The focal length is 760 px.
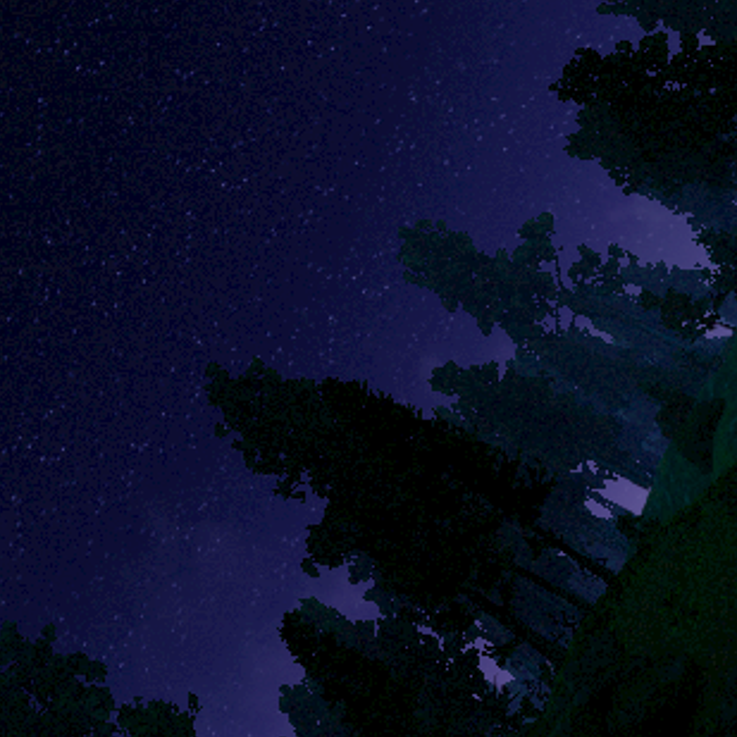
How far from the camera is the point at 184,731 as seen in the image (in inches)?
2819

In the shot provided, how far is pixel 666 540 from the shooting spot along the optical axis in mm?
30310

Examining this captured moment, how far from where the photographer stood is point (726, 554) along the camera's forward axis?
27.1 metres

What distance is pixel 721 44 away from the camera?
168ft

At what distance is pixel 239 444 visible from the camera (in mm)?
70195

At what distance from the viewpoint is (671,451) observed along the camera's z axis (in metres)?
86.6

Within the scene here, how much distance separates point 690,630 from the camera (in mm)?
26693

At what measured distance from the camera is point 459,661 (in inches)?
2960
